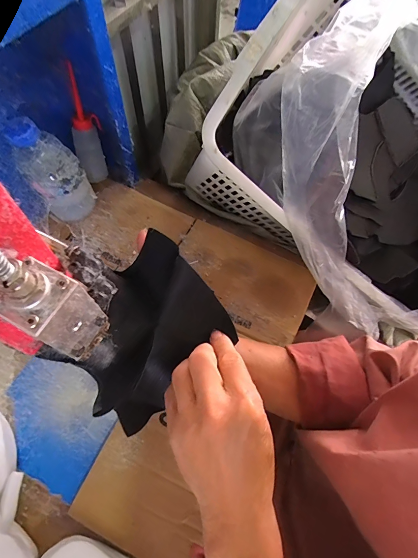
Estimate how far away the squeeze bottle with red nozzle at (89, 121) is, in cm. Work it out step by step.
Endpoints: (70, 62), (90, 183)
True span ≈ 21.7 cm
Span in pixels = √((90 - 70)² + (183 - 62)²) = 123 px
Focal length ≈ 320 px
Depth = focal length × true span / span in pixels = 320 × 21.7 / 123 = 56.5 cm
